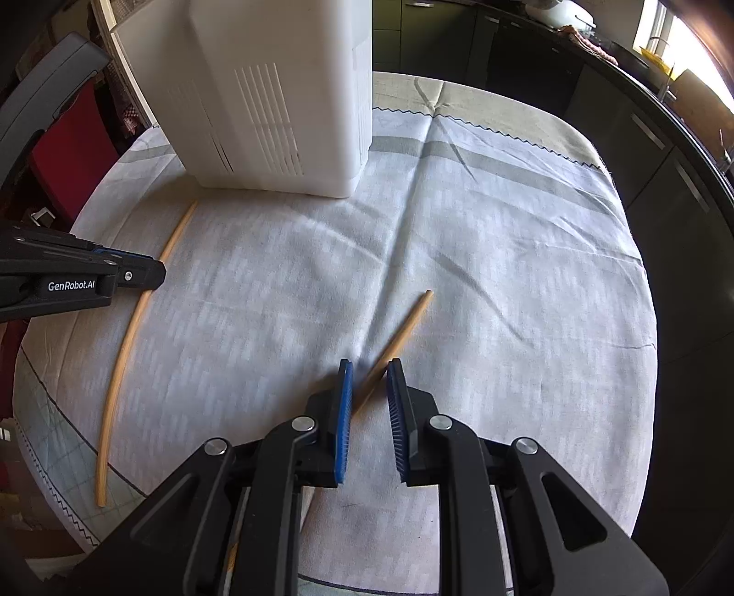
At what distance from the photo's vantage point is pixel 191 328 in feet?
0.461

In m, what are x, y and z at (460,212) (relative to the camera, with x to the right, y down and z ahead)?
(0.061, -0.057, 0.166)

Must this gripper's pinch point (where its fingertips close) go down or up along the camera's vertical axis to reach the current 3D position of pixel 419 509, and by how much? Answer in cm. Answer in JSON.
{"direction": "down", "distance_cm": 5.8}

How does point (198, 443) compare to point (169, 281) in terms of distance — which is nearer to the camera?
point (198, 443)

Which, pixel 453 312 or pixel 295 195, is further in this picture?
pixel 295 195

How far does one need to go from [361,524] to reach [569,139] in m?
0.387

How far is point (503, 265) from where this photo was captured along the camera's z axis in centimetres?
15.0

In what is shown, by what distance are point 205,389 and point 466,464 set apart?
128mm

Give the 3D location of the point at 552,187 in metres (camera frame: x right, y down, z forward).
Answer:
(0.153, -0.094, 0.179)

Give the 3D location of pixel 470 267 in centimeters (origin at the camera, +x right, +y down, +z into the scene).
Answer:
(5.9, -2.0, 15.0)

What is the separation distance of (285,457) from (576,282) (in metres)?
0.185

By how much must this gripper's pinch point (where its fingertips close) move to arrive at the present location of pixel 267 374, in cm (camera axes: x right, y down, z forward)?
(-4.9, -0.1, 0.1)

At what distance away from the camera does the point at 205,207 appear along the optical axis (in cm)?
17.7

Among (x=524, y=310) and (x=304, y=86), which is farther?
(x=524, y=310)

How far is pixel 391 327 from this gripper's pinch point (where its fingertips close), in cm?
2.9

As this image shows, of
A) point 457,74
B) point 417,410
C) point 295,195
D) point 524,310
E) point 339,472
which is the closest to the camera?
point 339,472

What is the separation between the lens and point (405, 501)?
10.4 centimetres

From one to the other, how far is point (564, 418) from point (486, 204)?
0.463 feet

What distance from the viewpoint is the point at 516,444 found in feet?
0.215

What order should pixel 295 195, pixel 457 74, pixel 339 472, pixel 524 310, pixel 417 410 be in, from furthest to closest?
1. pixel 457 74
2. pixel 295 195
3. pixel 524 310
4. pixel 417 410
5. pixel 339 472

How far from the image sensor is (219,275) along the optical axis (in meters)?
0.154

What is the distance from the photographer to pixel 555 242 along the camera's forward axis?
157 millimetres

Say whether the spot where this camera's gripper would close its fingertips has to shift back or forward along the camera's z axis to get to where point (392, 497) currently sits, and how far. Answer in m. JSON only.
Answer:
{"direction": "back", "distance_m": 0.024}

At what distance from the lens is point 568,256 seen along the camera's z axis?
0.152 meters

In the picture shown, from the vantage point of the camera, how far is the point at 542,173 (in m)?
0.185

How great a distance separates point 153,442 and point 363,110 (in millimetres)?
222

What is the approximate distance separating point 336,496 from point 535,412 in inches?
4.12
